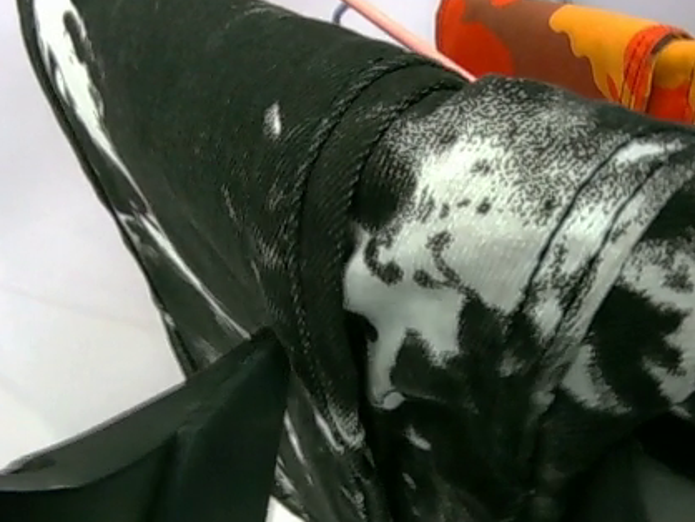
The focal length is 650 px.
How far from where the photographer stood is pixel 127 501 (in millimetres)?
68

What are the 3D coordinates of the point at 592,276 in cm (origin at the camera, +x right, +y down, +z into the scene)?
(3.0, 0.2, 7.7)

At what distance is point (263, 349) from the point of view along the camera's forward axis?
0.13m

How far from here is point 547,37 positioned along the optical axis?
358 millimetres

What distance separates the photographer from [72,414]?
624 mm

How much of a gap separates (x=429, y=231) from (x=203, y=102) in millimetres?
66

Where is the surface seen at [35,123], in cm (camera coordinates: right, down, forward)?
(-23.2, -10.3, 50.1)

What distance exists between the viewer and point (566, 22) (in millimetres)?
347

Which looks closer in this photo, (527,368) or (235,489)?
(527,368)

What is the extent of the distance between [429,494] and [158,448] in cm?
5.6

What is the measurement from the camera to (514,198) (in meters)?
0.09

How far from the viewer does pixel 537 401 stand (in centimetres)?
8.6

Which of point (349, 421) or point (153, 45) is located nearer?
point (349, 421)

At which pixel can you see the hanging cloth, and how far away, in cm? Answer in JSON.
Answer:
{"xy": [431, 433], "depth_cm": 10.8}

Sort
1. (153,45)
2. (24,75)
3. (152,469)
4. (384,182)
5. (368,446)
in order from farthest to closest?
1. (24,75)
2. (153,45)
3. (368,446)
4. (384,182)
5. (152,469)

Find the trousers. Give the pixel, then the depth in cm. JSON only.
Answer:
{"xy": [489, 260], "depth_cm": 8.6}

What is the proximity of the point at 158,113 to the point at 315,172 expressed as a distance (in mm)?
60

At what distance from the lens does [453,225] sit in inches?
3.55

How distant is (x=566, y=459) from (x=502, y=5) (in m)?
0.36
